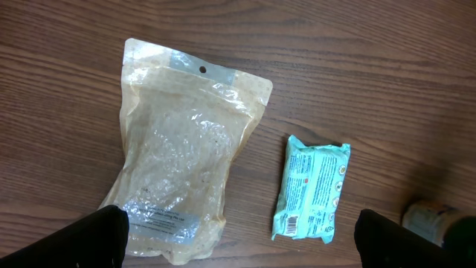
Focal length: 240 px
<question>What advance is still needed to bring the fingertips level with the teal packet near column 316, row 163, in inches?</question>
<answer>6.4 inches</answer>
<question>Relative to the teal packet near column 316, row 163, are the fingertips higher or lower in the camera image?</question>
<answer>lower</answer>
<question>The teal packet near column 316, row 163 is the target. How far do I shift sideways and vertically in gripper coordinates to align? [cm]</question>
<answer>right: 8.9 centimetres, down: 7.8 centimetres</answer>
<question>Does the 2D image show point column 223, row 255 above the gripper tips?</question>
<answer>no</answer>
